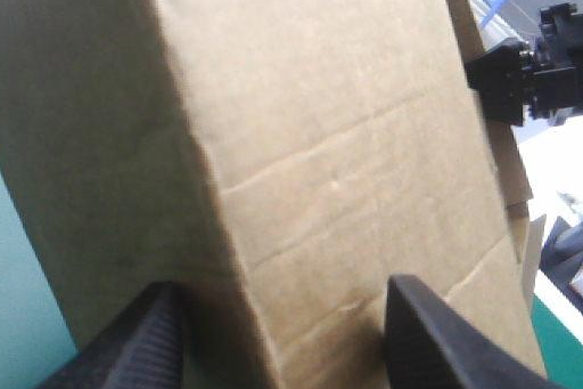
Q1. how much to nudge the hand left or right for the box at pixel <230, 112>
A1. left 0.010 m

